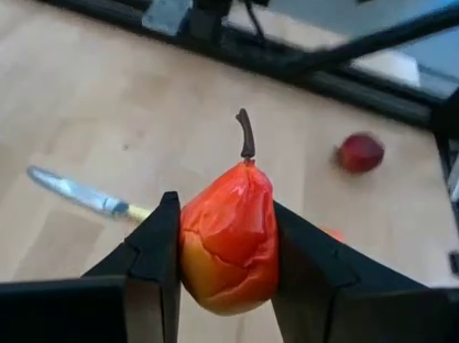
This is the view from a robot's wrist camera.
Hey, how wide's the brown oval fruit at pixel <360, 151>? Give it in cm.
4.7 centimeters.
